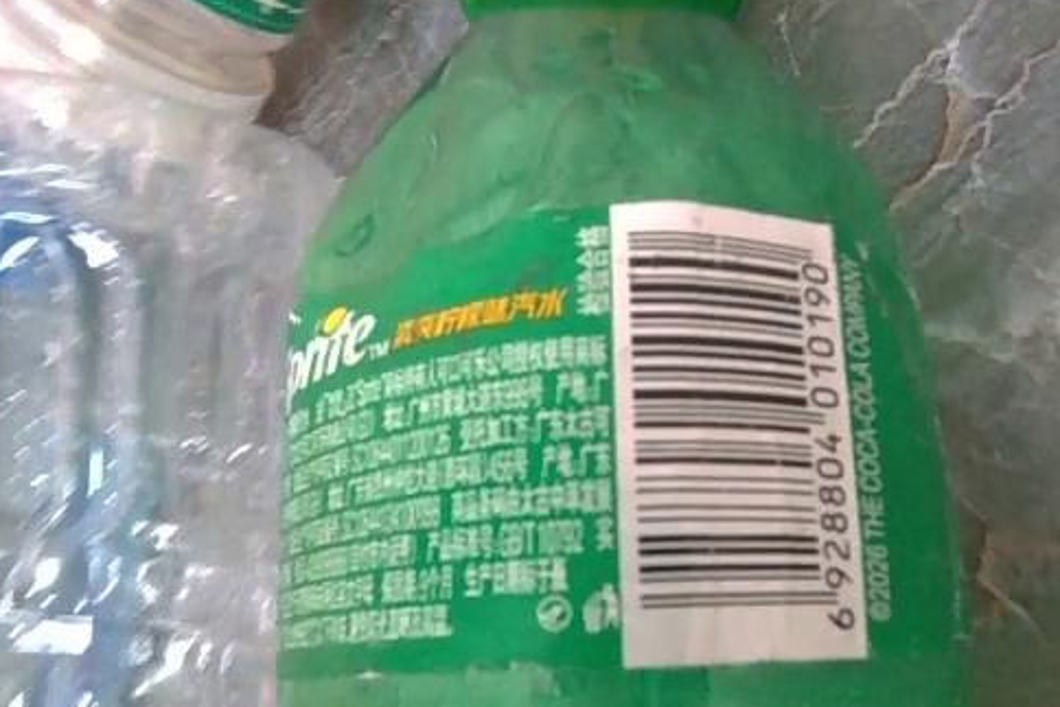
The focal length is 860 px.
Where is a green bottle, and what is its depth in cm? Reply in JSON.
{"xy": [623, 624], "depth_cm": 6.3}
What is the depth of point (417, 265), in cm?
7.3
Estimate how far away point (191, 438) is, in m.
0.12
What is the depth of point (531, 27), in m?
0.08
